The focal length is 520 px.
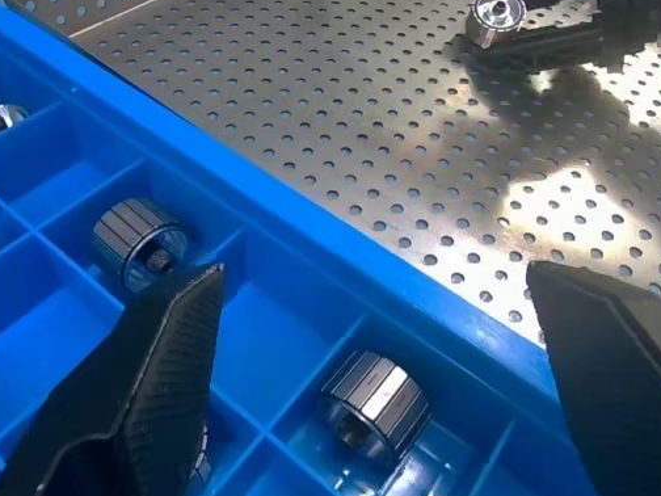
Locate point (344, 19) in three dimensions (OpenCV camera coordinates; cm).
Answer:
(1.0, -16.5, 36.4)

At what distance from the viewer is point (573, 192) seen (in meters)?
0.280

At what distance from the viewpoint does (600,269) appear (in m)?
0.249

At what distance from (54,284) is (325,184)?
135 mm

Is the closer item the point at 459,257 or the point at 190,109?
the point at 459,257

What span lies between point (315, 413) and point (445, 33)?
295mm

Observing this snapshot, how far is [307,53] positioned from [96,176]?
16.7 centimetres

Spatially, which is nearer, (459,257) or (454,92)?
(459,257)

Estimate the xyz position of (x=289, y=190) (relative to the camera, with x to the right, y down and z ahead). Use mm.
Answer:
(-14, -20, 176)

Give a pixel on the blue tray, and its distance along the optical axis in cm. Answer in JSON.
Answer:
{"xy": [295, 260], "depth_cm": 17.8}

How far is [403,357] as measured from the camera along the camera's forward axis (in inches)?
6.65

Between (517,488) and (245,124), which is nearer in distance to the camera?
(517,488)

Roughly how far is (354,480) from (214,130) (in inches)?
7.77

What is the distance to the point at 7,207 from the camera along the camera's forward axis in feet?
0.605

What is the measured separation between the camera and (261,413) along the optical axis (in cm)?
18.0

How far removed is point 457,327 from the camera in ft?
0.491

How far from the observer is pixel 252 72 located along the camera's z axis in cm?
32.0

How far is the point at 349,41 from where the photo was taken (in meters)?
0.347
